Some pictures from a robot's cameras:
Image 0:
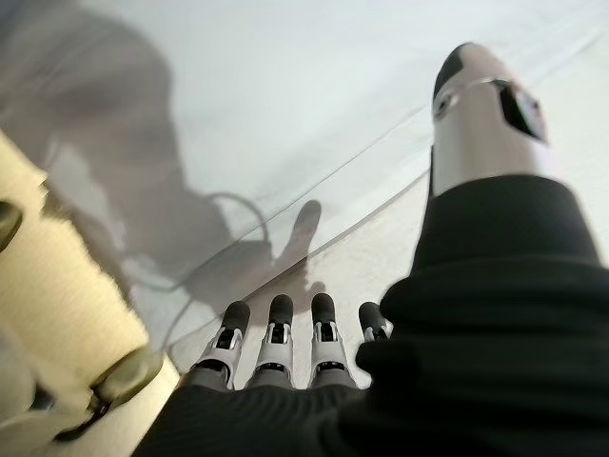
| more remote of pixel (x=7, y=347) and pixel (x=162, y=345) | pixel (x=7, y=347) |
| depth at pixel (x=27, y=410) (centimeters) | 43 |
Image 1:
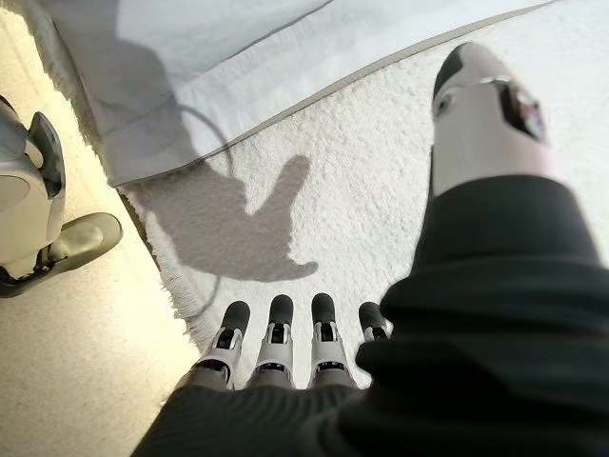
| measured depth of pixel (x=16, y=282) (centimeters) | 39 |
